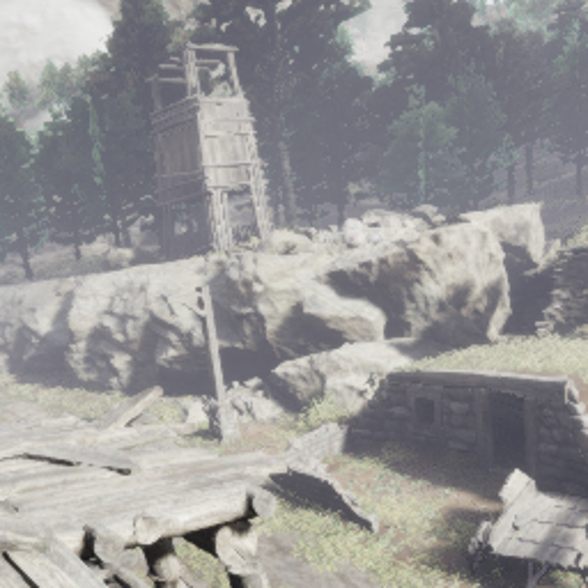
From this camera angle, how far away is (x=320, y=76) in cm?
4013

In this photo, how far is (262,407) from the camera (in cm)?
2490

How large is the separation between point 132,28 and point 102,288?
66.4 ft

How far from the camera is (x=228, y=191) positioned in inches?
1334

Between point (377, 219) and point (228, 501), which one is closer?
point (228, 501)

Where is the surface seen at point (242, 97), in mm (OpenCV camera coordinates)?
(-2622, -8832, 34987)

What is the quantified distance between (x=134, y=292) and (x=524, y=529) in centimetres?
1939

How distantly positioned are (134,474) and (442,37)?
42194 millimetres

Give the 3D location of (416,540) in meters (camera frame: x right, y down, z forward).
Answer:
(2.56, 5.36, 16.18)

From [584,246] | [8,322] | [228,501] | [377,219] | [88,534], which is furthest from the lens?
[8,322]

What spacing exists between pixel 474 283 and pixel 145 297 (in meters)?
12.2

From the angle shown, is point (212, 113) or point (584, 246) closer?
point (584, 246)

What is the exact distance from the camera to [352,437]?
71.2 feet

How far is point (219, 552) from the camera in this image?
302 inches

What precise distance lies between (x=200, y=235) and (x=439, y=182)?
13.8 m

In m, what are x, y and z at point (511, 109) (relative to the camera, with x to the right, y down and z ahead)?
(11.62, -10.11, 46.32)

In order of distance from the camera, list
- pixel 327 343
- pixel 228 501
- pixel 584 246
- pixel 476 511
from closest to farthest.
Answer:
1. pixel 228 501
2. pixel 476 511
3. pixel 327 343
4. pixel 584 246

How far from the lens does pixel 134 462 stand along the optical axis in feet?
27.3

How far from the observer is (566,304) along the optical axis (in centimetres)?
2888

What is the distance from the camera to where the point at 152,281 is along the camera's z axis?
30033 millimetres

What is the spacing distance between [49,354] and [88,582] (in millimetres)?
30393

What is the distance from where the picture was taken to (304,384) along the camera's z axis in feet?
82.6

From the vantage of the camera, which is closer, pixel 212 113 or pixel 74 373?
pixel 74 373
